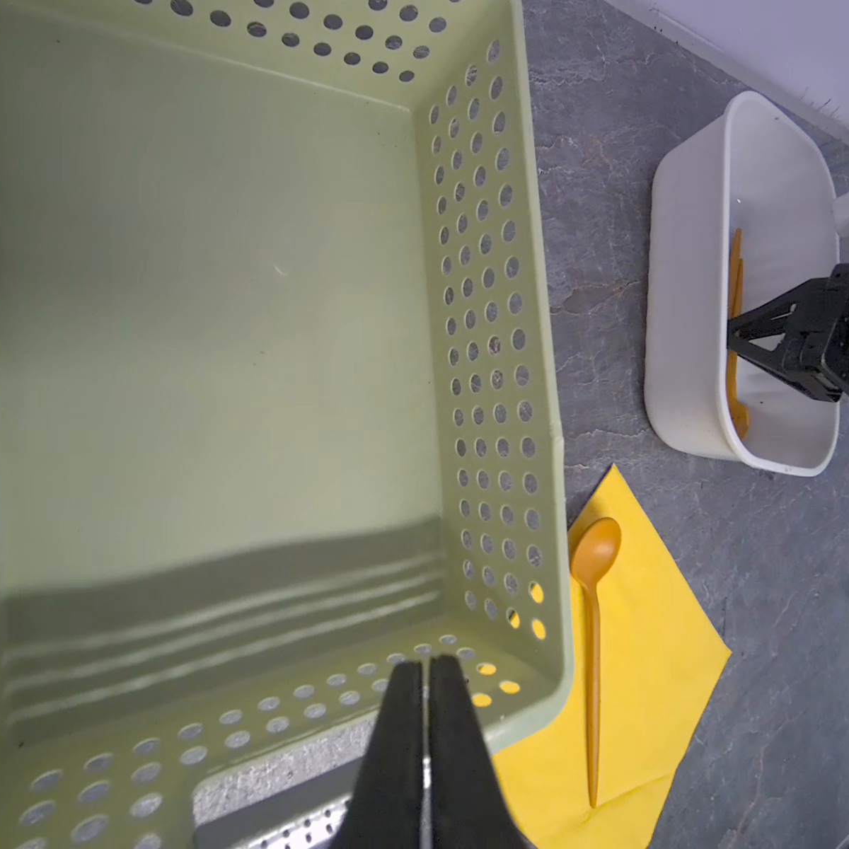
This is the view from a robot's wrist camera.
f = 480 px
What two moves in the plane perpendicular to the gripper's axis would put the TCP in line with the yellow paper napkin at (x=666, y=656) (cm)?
right: 18.9 centimeters; down: 22.1 centimeters
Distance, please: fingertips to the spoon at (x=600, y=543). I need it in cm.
25.0 centimeters
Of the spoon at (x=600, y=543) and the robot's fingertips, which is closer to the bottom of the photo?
the robot's fingertips
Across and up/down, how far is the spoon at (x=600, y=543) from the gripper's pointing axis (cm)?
right: 12.2 centimeters; down: 12.0 centimeters
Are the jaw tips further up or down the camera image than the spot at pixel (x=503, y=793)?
up
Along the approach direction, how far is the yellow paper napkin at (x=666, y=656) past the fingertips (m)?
0.181 meters
